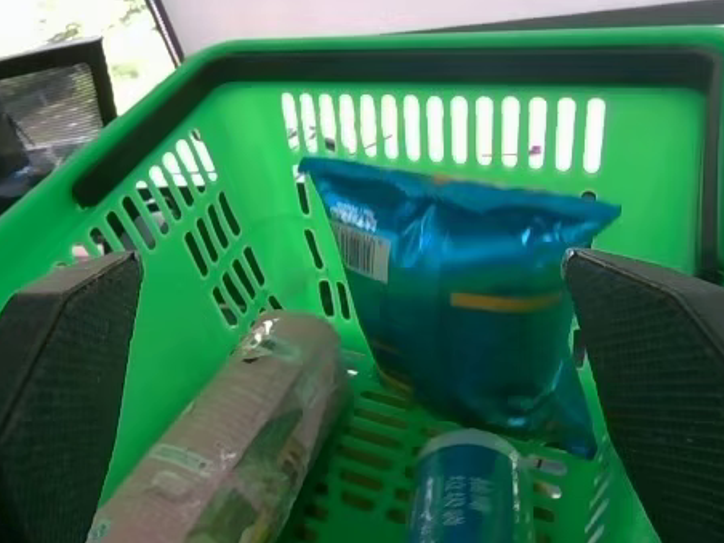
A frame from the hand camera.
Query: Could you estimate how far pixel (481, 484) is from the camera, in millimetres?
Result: about 266 mm
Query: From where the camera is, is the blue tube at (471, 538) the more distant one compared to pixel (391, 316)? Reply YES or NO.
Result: NO
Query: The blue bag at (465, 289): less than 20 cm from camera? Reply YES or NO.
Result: NO
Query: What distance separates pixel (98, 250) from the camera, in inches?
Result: about 12.0 in
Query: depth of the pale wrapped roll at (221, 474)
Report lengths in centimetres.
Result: about 27.9 cm
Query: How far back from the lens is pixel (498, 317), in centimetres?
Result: about 28.0 cm
